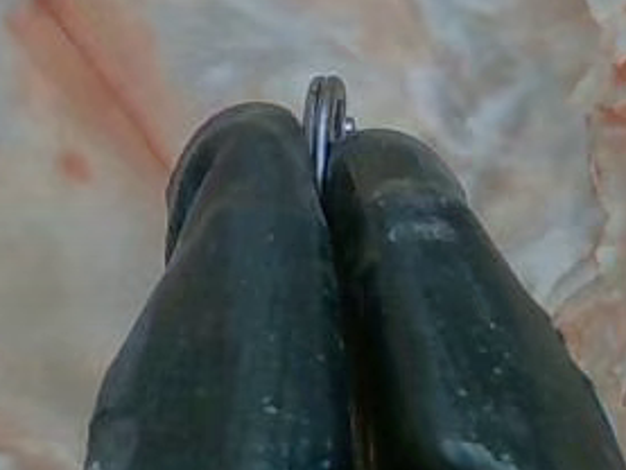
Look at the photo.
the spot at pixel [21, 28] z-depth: 252 millimeters
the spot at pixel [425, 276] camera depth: 67 millimeters
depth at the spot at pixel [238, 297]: 63 millimeters
